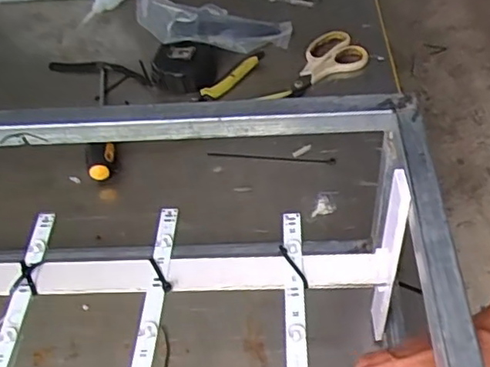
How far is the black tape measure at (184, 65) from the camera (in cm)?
74.2
